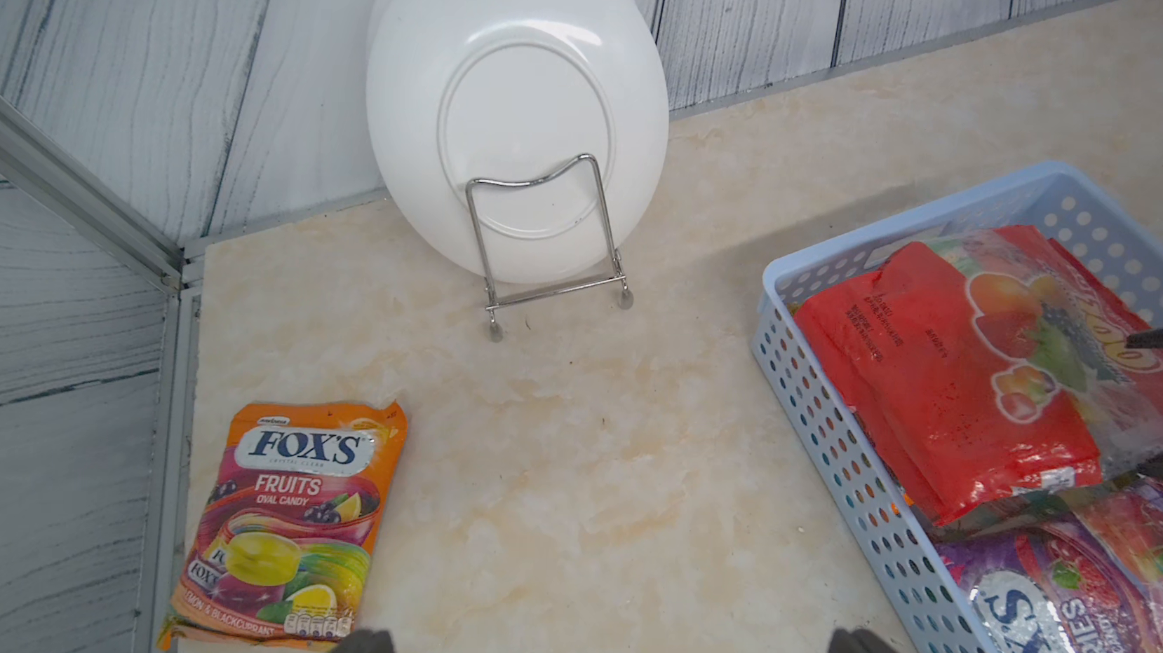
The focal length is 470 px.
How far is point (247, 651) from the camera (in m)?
0.305
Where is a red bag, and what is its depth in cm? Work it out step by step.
Position in the image: (993, 381)
Endpoints: (874, 444), (1116, 298)
Size in pixels = √((1116 - 874)² + (444 - 298)²) = 283 px
Physical size ≈ 15.4 cm
Distance = focal length · physical size / size in pixels = 470 · 15.4 / 283 = 25.6 cm
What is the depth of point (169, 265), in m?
0.446
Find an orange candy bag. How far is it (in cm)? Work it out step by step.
Position in the image: (287, 533)
Endpoints: (206, 505), (371, 551)
Size in pixels = √((371 - 206)² + (551 - 505)²) = 171 px
Physical size ≈ 11.9 cm
Distance = focal length · physical size / size in pixels = 470 · 11.9 / 171 = 32.7 cm
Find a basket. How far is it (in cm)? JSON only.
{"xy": [1049, 197], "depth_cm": 34.4}
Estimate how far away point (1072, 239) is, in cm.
34.0
